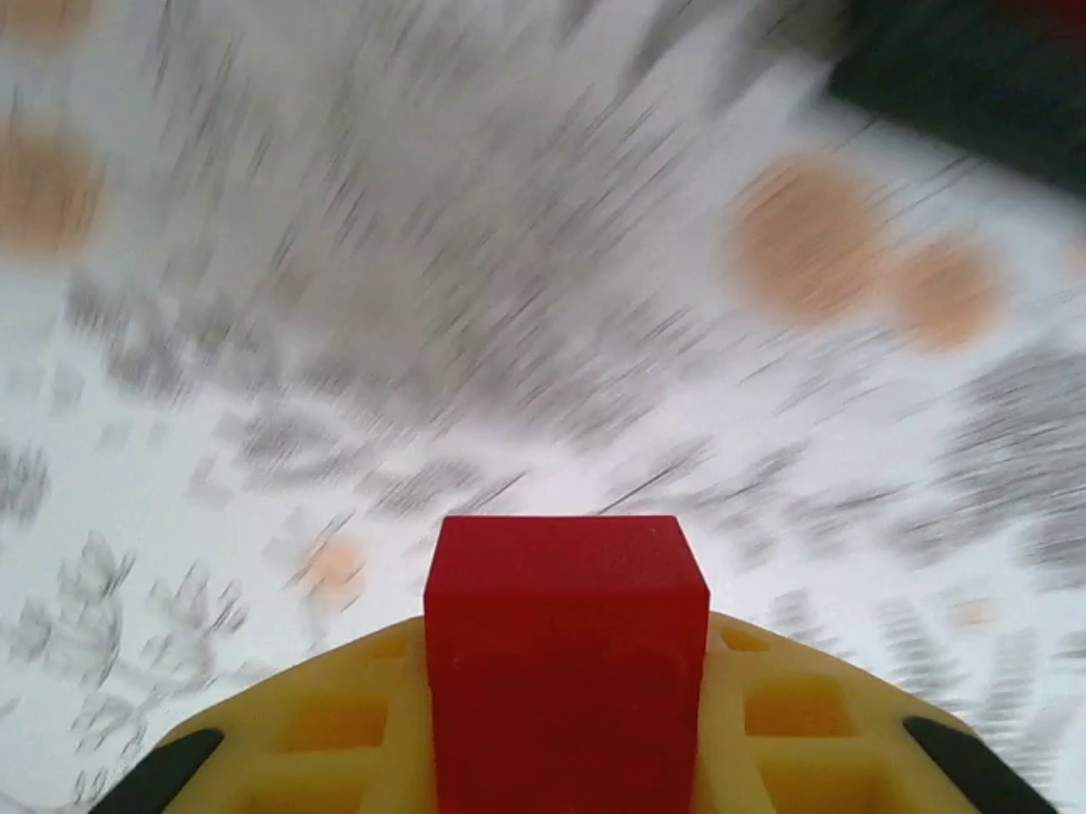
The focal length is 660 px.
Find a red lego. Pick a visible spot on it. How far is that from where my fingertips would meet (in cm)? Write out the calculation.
Where the fingertips would meet: pixel (561, 649), depth: about 9.4 cm
Red lego: pixel (567, 623), depth: about 6.6 cm
Forward = object depth - fingertip depth = 6.6 - 9.4 = -2.8 cm
Right of the fingertips: about 0.0 cm
Down from the fingertips: about -1.3 cm
Total distance = sqrt(forward^2 + right^2 + down^2) = sqrt((-2.8)^2 + 0.0^2 + (-1.3)^2) = 3.1 cm
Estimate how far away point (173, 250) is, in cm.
14.4
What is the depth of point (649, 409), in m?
0.163
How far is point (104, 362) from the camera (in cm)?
14.6
